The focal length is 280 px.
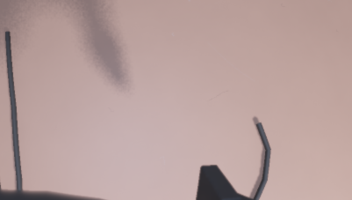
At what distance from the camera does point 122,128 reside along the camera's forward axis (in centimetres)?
18.1

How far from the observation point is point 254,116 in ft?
0.635

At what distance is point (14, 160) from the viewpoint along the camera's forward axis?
167 mm

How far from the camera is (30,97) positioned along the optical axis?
0.581ft

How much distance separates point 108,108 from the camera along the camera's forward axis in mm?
183

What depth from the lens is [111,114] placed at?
0.597 ft
